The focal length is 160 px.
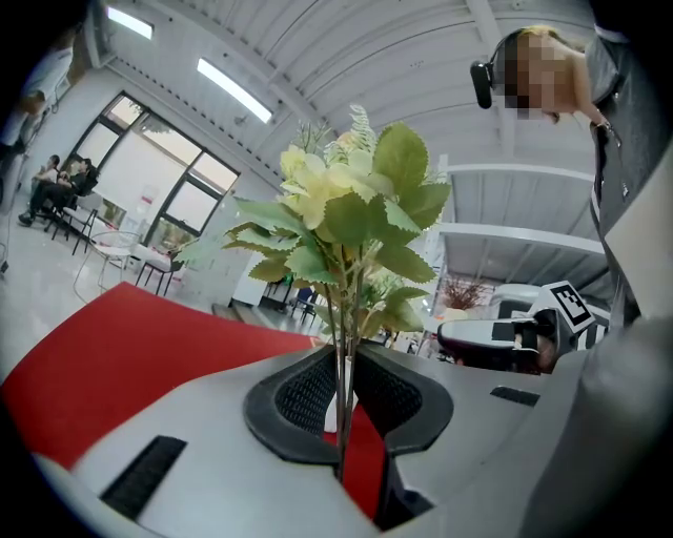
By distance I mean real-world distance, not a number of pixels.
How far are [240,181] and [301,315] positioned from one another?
313.6 centimetres

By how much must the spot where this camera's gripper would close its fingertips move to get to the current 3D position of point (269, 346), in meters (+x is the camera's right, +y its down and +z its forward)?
(-0.237, 0.200, 0.346)

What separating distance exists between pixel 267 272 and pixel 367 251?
0.067 m

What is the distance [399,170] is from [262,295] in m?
3.216

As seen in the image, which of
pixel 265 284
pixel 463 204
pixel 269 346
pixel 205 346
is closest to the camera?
pixel 205 346

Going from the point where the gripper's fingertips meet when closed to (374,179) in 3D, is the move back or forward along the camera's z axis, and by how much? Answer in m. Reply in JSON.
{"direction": "back", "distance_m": 0.025}

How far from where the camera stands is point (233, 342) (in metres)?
0.374

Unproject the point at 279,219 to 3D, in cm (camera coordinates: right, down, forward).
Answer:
(-3.9, -3.1, 9.5)

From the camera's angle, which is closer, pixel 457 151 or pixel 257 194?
pixel 457 151

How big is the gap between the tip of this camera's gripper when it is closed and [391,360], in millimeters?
40

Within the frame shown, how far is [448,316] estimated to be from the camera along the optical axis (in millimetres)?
624

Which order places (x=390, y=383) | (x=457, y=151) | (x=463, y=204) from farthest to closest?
(x=457, y=151) → (x=463, y=204) → (x=390, y=383)

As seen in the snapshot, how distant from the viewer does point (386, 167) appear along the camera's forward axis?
82mm

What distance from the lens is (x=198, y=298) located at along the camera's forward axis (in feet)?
6.839

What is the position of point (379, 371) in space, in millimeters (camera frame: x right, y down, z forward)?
(20, 54, 72)

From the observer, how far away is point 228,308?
233.8 centimetres

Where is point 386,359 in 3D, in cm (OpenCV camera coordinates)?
(2.4, 5.0, 7.7)

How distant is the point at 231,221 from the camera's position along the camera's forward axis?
94.80 inches

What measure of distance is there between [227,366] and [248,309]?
2.771m

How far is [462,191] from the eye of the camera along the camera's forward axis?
2.690 ft

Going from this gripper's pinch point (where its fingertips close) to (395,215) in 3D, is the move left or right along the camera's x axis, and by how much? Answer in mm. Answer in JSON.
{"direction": "right", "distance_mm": 20}

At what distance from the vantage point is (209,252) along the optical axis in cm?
219.6

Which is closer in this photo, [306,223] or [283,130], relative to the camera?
[306,223]

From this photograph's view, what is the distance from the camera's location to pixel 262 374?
6.0 cm

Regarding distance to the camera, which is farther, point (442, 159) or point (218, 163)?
point (218, 163)

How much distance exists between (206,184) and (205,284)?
74.50 inches

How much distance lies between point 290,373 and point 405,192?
0.372ft
